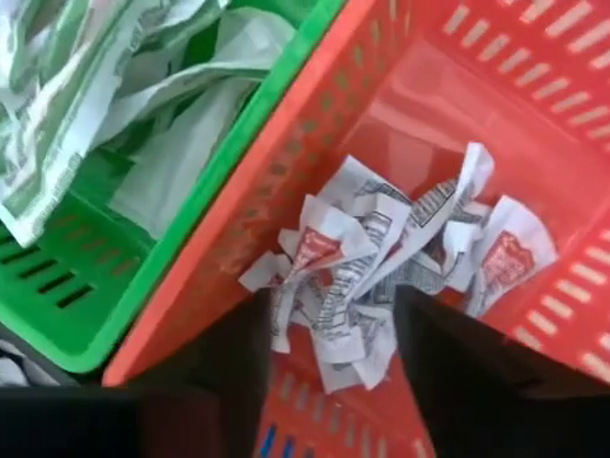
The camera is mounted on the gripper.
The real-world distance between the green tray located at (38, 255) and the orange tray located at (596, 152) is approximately 182 millimetres.
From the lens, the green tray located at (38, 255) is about 125 millimetres away.
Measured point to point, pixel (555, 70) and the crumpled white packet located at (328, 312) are 96 millimetres apart.
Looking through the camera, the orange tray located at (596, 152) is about 136 millimetres away.
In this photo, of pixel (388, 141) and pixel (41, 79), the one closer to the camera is pixel (41, 79).
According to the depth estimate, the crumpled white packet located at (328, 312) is 132 millimetres from the camera.
